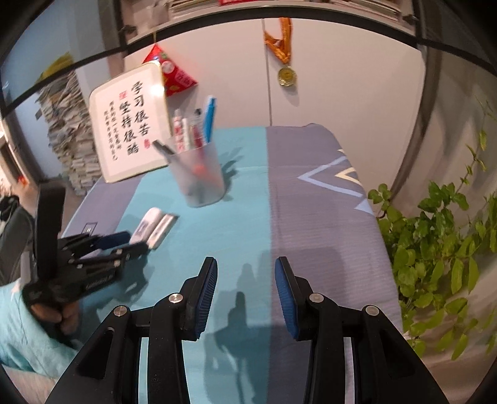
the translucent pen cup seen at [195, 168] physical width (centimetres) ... 6.3
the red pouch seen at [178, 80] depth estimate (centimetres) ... 45.9
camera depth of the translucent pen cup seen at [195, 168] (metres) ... 0.230
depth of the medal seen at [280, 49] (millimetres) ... 389
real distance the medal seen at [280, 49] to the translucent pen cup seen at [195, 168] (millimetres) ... 461
